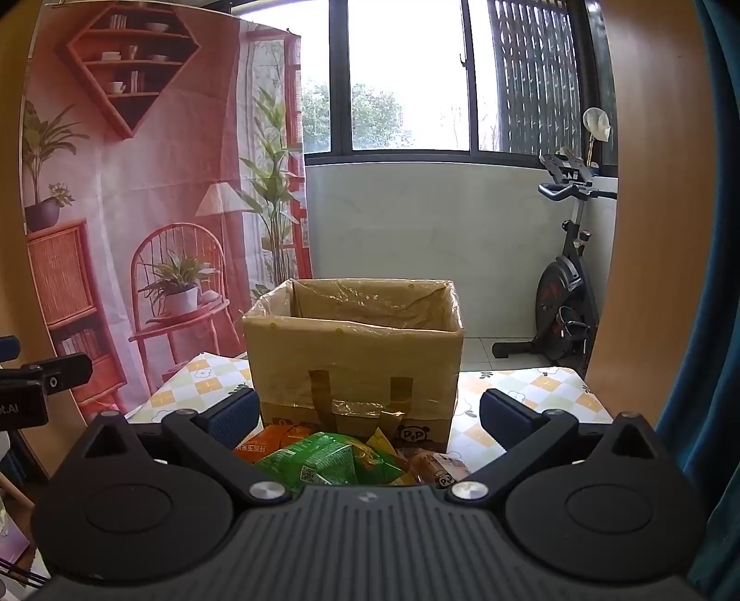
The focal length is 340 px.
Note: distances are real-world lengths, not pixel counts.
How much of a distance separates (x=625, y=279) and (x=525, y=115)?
1.748m

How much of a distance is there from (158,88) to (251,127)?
504 millimetres

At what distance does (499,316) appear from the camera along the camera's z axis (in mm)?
1886

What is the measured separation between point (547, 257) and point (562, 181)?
542 millimetres

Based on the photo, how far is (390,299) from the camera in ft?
2.003

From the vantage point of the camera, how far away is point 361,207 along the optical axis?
6.041 feet

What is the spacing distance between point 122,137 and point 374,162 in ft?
4.138

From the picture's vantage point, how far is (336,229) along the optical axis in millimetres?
1916

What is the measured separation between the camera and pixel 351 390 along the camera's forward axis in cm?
46.5

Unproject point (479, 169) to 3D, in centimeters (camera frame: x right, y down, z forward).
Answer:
(58.4, -71.4, 163.6)

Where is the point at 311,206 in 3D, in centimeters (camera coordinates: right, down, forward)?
(-31.5, -57.4, 190.0)

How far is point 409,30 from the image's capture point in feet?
5.611

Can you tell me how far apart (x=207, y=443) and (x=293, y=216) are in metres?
1.723

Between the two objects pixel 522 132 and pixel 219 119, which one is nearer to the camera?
pixel 219 119

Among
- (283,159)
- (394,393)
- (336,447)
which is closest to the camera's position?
(336,447)

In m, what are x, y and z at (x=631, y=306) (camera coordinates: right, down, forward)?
(0.494, -0.002, 0.510)

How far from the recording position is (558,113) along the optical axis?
66.96 inches

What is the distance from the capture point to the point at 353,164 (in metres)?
1.769

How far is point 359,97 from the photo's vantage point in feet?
6.336

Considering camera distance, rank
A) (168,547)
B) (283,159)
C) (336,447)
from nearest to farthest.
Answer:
(168,547) < (336,447) < (283,159)

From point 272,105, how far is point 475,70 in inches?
50.81

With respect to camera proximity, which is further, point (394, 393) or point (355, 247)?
point (355, 247)

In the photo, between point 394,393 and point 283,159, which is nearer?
point 394,393
